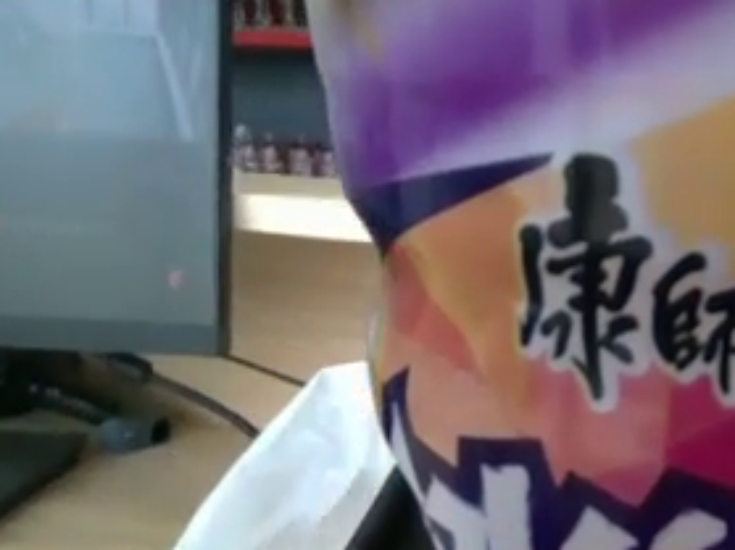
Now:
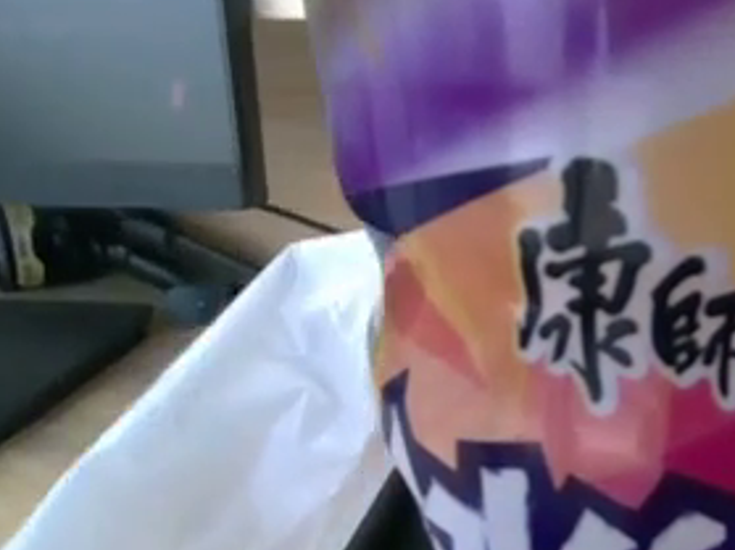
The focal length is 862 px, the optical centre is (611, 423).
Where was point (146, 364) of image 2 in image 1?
[86, 481]
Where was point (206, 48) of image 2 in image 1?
[201, 246]
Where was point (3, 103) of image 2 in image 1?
[34, 276]
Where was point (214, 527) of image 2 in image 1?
[282, 512]
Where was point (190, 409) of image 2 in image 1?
[280, 445]
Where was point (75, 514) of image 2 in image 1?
[233, 489]
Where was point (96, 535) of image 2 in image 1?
[239, 502]
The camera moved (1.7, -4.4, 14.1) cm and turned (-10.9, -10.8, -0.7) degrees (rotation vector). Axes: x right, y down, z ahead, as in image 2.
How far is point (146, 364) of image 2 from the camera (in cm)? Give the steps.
Match in image 1: (86, 481)
Lens distortion: small
Without the rotation = (86, 481) rotated by (10.9, 10.8, 0.7) degrees = (286, 313)
Parallax in x = 286 - 146 = 140 px
Pixels from centre = 286 - 611 = -325 px
Depth = (focal length * move right - pixels from centre * move ahead) / parallax = (862 * 1.7 - (-325) * 14.1) / 140 = (1465.4 - (-4582.5)) / 140 = 6047.9 / 140 = 43.2 cm
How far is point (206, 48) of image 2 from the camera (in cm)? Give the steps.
Match in image 1: (201, 246)
Lens distortion: small
Without the rotation = (201, 246) rotated by (10.9, 10.8, 0.7) degrees = (372, 81)
Parallax in x = 372 - 206 = 166 px
Pixels from centre = 372 - 611 = -239 px
Depth = (focal length * move right - pixels from centre * move ahead) / parallax = (862 * 1.7 - (-239) * 14.1) / 166 = (1465.4 - (-3369.9)) / 166 = 4835.3 / 166 = 29.1 cm
